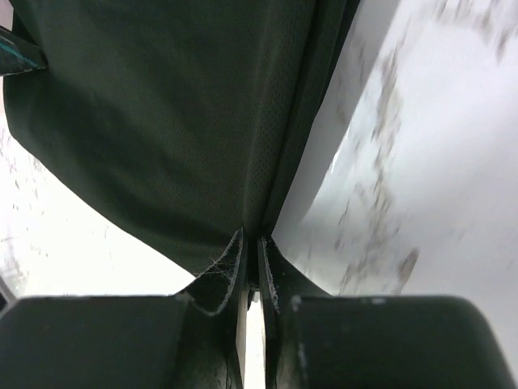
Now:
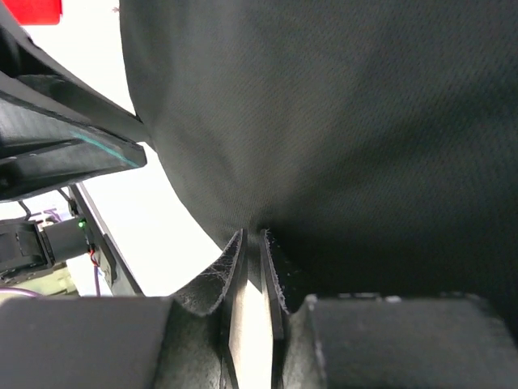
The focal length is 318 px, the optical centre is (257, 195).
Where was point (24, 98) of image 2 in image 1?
out of view
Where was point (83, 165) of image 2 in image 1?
out of view
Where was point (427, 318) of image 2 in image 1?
on the gripper
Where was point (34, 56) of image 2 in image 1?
out of view
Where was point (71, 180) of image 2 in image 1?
out of view
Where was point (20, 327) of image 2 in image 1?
on the gripper
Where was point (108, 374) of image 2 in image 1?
on the gripper
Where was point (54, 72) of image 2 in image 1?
out of view
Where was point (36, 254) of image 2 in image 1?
out of view
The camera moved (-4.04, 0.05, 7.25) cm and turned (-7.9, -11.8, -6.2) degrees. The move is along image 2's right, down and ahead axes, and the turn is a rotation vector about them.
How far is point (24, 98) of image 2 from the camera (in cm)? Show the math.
Match in image 1: out of view, so can't triangulate
Depth by eye ~ 15.5 cm
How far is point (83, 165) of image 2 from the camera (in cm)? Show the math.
Match in image 1: out of view, so can't triangulate
Depth by eye ~ 18.4 cm
